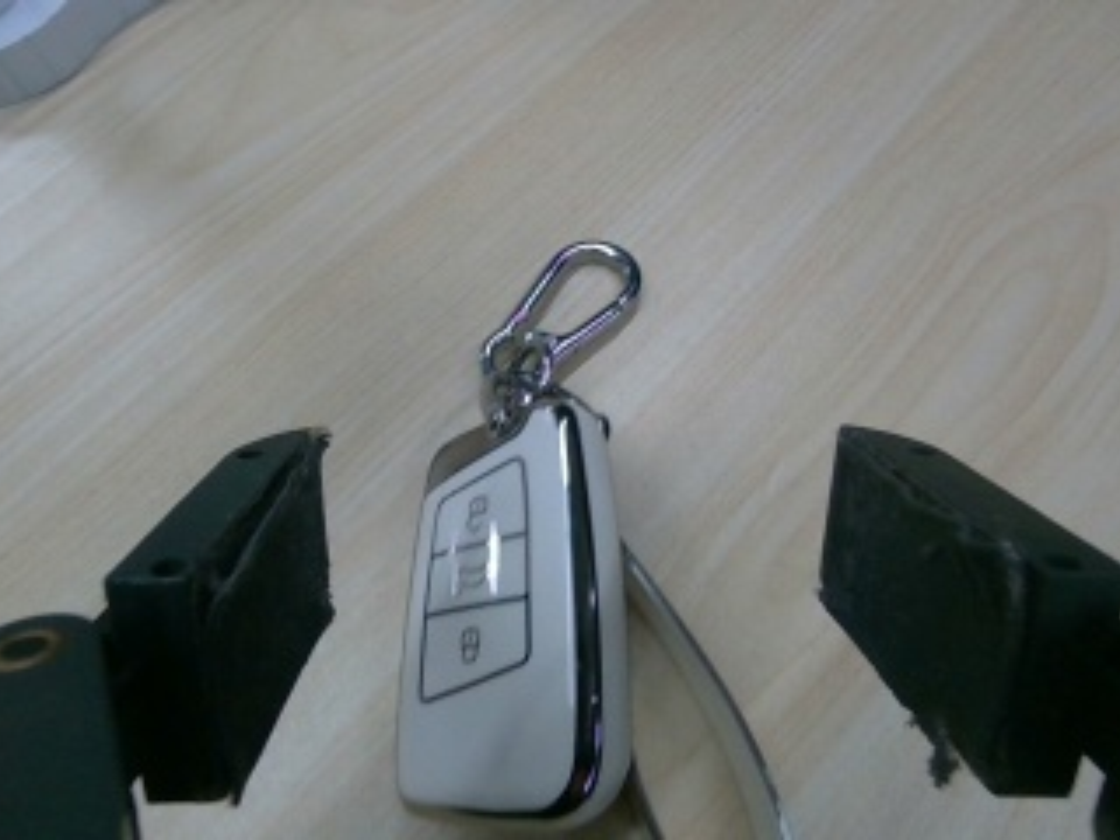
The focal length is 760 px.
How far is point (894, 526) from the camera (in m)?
0.08
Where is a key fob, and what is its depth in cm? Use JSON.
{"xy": [516, 680], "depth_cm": 11.7}
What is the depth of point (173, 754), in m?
0.07
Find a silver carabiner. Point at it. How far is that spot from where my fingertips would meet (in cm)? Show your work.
Where the fingertips would meet: at (583, 471), depth: about 11.4 cm
Silver carabiner: at (526, 355), depth: about 16.6 cm
Ahead = object depth - fingertip depth = 16.6 - 11.4 = 5.2 cm
Right of the fingertips: about -0.8 cm
Down from the fingertips: about -2.2 cm
Distance = sqrt(ahead^2 + right^2 + down^2) = sqrt(5.2^2 + (-0.8)^2 + (-2.2)^2) = 5.7 cm
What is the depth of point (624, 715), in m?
0.12
